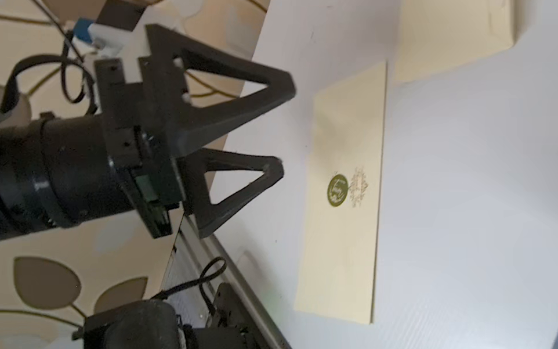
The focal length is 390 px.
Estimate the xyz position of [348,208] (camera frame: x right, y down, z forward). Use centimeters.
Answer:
(6.6, 2.9, 35.3)

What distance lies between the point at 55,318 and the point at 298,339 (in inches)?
18.93

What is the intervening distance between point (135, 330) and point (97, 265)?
1.169ft

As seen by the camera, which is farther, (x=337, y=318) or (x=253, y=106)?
(x=337, y=318)

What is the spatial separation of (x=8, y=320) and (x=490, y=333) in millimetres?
695

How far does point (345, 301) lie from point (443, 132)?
6.24 inches

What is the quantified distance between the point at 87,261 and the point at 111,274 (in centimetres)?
4.2

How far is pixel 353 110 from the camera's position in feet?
1.23

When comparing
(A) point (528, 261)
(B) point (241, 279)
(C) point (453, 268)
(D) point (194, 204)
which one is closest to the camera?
(A) point (528, 261)

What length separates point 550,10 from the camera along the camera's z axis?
8.80 inches

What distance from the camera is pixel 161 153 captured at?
23.1cm

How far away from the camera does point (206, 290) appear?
57.1cm

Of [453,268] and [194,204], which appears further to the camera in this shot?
[194,204]

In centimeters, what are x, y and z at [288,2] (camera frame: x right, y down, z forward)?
(1.9, -21.4, 54.7)

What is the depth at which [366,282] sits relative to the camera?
0.32 m

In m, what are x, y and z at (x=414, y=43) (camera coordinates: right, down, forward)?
(0.117, -0.104, 0.322)

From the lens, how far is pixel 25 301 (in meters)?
0.67

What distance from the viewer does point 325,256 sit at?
0.37 m

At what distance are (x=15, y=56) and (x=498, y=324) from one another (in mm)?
610

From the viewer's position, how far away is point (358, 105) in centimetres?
37.0

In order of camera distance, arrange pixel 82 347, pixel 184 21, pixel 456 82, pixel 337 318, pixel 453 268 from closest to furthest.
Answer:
pixel 453 268
pixel 456 82
pixel 337 318
pixel 82 347
pixel 184 21

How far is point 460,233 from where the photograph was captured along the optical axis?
247 millimetres

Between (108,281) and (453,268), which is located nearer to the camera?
(453,268)
